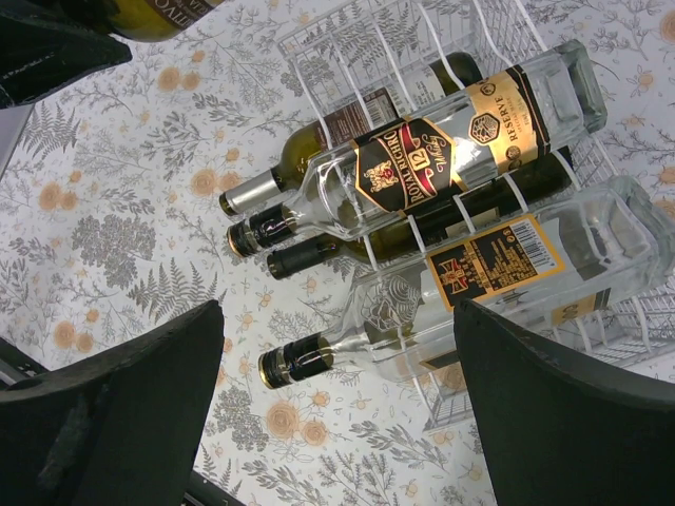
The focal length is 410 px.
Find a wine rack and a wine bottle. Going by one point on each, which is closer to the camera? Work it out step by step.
Wine rack: pixel (364, 44), depth ≈ 52.9 cm
Wine bottle: pixel (488, 129), depth ≈ 27.0 cm
Comparison: 27.0 < 52.9
Answer: wine bottle
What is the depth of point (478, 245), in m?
0.27
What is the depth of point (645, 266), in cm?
23.9
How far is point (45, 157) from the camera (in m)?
0.66
